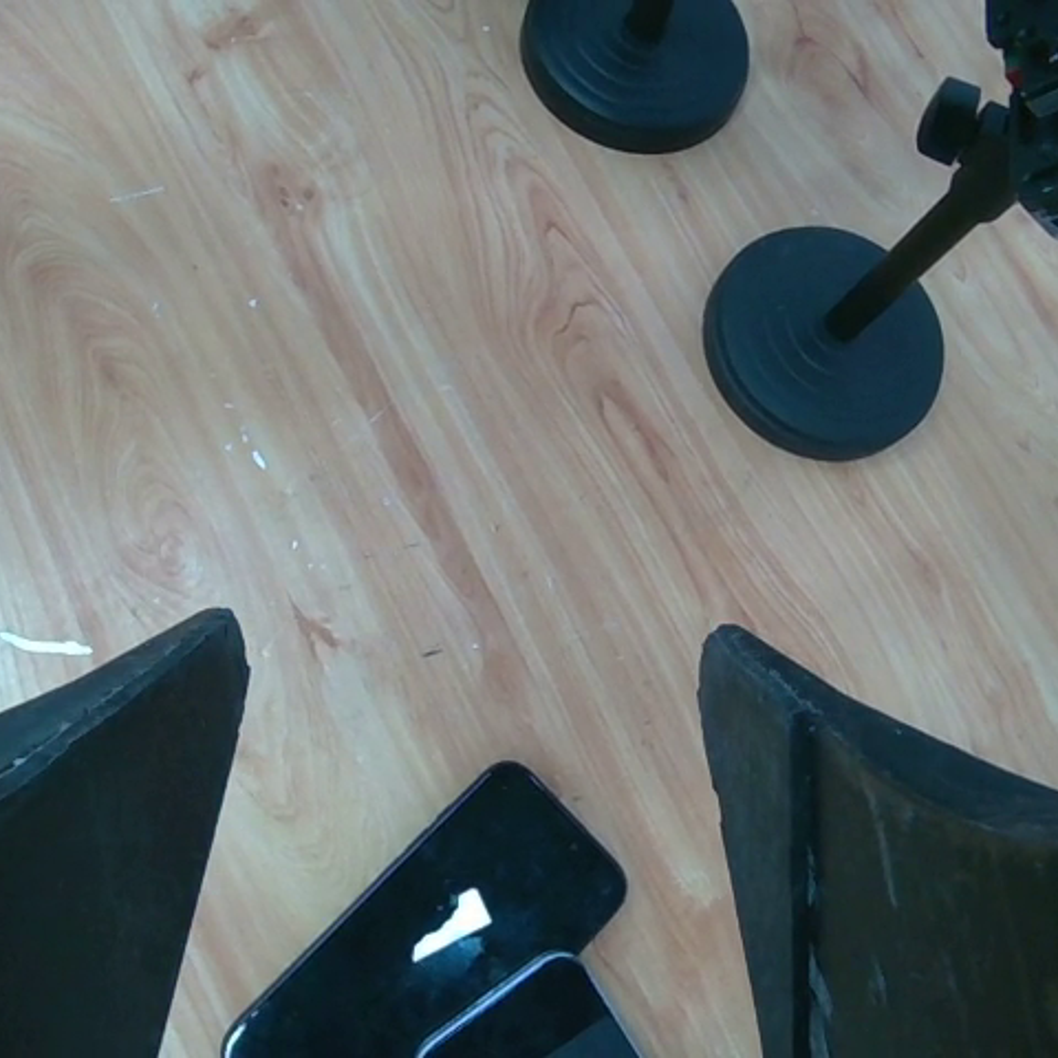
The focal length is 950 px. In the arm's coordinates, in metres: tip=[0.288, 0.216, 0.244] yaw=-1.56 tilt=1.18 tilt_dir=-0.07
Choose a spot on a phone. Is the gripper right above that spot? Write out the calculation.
Phone: pixel (499, 893)
Going straight down, the gripper lands at: (386, 740)
Offset right in the picture ≈ 0.042 m
Offset up in the picture ≈ -0.055 m
Picture right, in the arm's axes = (cos(yaw), sin(yaw)) = (cos(-1.56), sin(-1.56)) = (0.011, -1.000)
Picture up, in the arm's axes = (-sin(yaw), cos(yaw)) = (1.000, 0.011)
Move = offset right × picture right + offset up × picture up = 0.042 × (0.011, -1.000) + (-0.055) × (1.000, 0.011) = (-0.055, -0.043) m
New position = tip + move = (0.288, 0.216) + (-0.055, -0.043) = (0.233, 0.173) m
Length of the move = √((-0.055)² + (-0.043)²) = 0.070 m
Lined up (within 0.02 m)? 0.070 ≥ 0.02, so no
